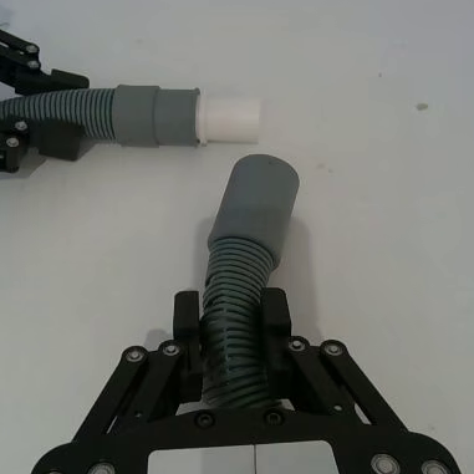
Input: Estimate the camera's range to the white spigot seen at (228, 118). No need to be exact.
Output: 19 cm
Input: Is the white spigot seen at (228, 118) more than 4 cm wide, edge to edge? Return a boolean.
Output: false
